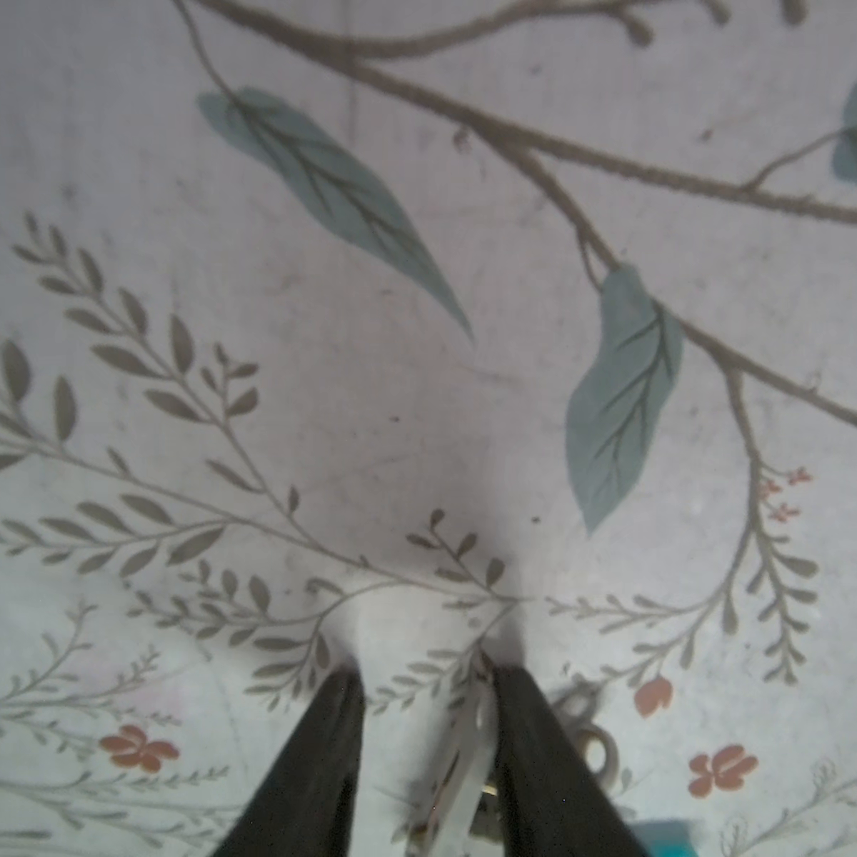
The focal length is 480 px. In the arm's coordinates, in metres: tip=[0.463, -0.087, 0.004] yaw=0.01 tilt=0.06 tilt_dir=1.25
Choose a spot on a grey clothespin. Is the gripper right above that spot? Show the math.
Grey clothespin: at (464, 743)
Spot straight below the gripper: (440, 688)
Offset right in the image ~ 0.005 m
Offset up in the image ~ -0.009 m
Image right, in the arm's axes = (cos(yaw), sin(yaw)) = (cos(0.01), sin(0.01)) = (1.000, 0.010)
Image up, in the arm's axes = (-sin(yaw), cos(yaw)) = (-0.010, 1.000)
Move = offset right * image right + offset up * image up = 0.005 * (1.000, 0.010) + (-0.009) * (-0.010, 1.000) = (0.005, -0.009) m
Goal = tip + move = (0.463, -0.087) + (0.005, -0.009) = (0.468, -0.096) m
Distance to move = sqrt(0.005**2 + (-0.009)**2) = 0.010 m
Lined up (within 0.02 m)? 0.010 < 0.02, so yes
